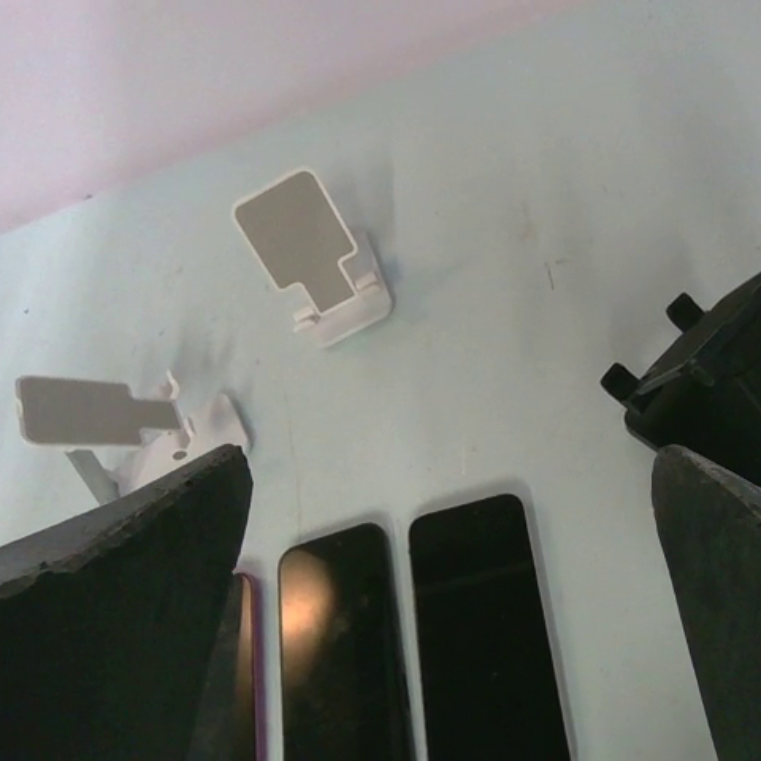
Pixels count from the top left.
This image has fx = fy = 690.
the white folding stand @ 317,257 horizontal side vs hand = Left.
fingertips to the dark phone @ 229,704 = 302mm.
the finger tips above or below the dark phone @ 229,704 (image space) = Above.
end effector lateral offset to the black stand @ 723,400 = 121mm to the right.
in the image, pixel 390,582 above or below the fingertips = Below.
